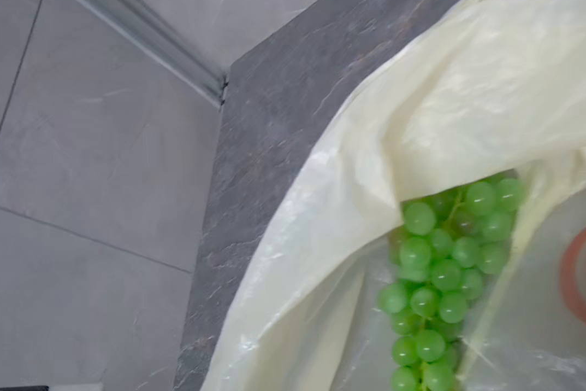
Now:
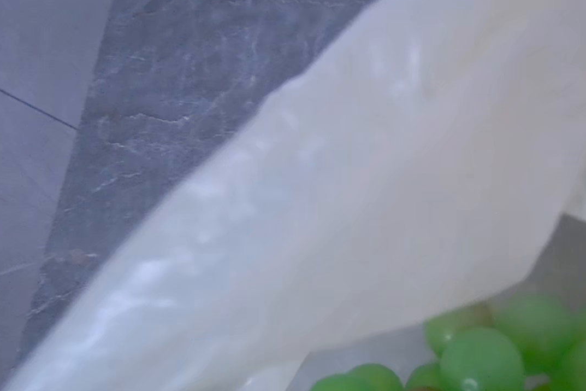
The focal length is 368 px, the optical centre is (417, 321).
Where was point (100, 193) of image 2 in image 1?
[212, 298]
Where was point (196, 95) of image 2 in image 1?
[265, 221]
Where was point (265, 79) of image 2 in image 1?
hidden
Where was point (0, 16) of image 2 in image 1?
[148, 215]
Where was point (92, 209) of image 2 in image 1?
[208, 309]
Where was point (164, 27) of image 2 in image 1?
[241, 191]
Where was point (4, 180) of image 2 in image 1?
[150, 313]
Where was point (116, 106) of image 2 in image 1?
[218, 244]
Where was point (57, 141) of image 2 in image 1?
[178, 282]
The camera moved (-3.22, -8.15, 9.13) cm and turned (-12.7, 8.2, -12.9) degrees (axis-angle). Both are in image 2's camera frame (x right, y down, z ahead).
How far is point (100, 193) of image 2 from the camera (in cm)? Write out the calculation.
Match in image 1: (212, 298)
Lens distortion: small, but non-square pixels can throw off triangulation
Depth by eye: about 28.0 cm
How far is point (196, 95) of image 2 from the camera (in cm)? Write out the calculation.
Match in image 1: (265, 221)
Lens distortion: small, but non-square pixels can throw off triangulation
Depth by eye: about 25.2 cm
